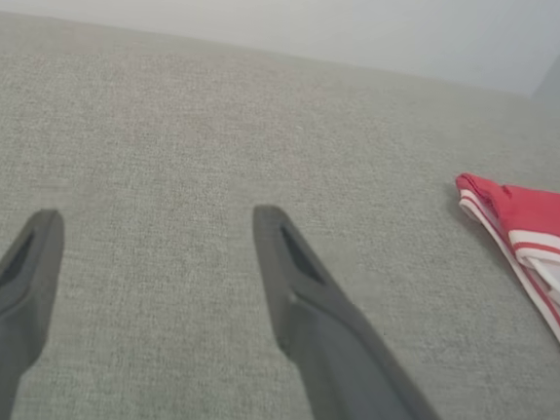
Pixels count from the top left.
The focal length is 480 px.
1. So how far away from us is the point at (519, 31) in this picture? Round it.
73cm.
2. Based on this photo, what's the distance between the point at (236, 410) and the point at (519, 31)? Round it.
73cm.
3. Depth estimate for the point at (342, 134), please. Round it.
33cm.
